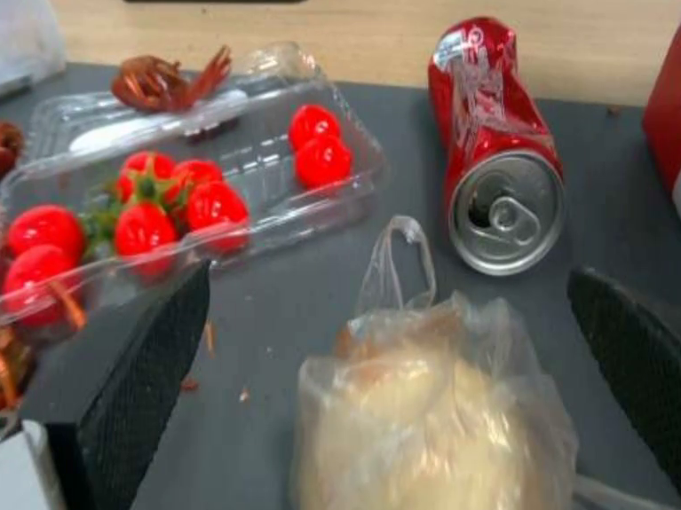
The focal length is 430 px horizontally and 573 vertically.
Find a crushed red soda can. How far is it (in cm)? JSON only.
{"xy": [496, 147], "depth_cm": 19.3}
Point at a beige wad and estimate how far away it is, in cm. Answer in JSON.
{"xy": [434, 459], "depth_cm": 11.0}
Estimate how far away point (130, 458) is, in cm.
8.2
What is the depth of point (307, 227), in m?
0.244
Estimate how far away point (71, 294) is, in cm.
18.4
